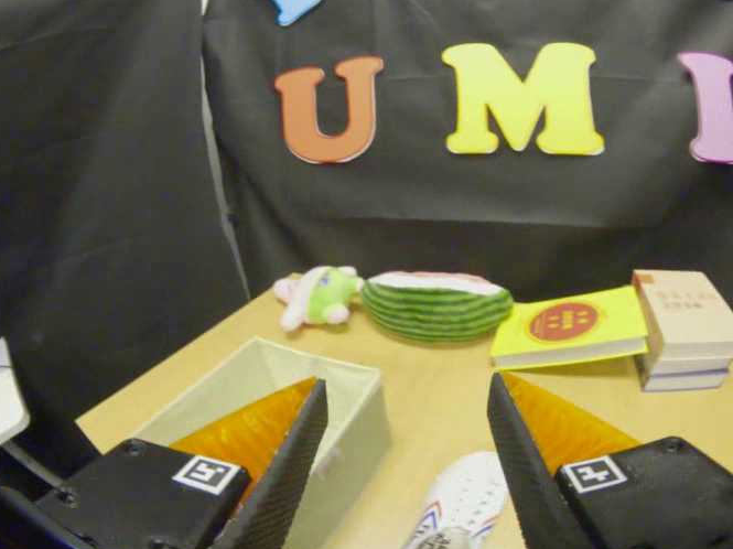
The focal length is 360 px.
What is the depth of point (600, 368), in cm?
52.9
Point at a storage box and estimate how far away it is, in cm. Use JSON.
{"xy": [268, 366], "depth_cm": 43.0}
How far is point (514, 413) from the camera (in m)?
0.109
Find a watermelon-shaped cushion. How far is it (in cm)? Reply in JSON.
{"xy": [434, 305], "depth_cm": 61.0}
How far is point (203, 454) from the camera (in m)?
0.074
